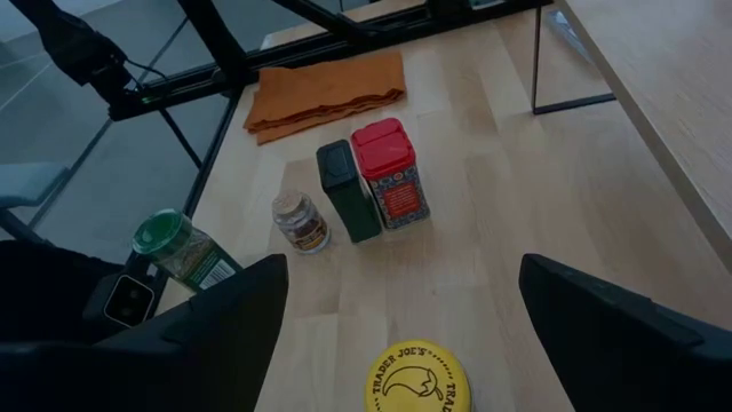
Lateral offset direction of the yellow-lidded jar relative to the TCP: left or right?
Right
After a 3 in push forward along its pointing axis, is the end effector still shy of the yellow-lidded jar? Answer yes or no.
No
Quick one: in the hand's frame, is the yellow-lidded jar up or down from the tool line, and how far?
3.0 in down
